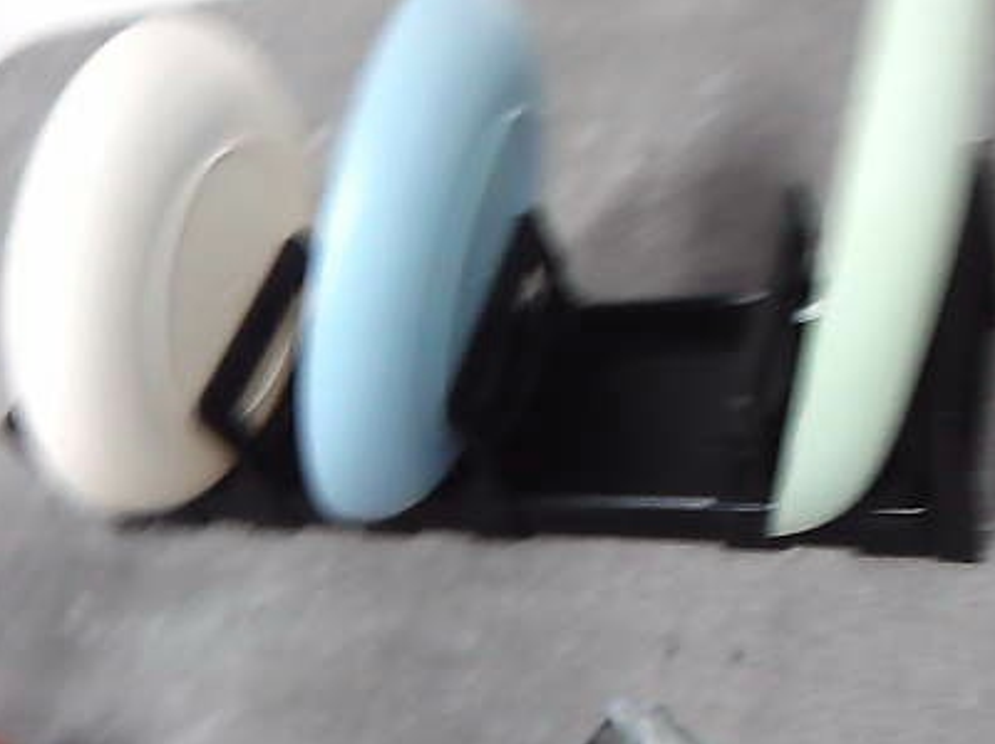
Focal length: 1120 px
What's the overall length of the white plate at x=165, y=189? Roughly is fine. Answer in a sentence.

I'd put the white plate at x=165, y=189 at 184 millimeters.

How far away does the light blue plate at x=435, y=152 sit from the point where this was shot? Roughly is fine. Answer in a sentence.

It's roughly 321 millimeters from the lens.

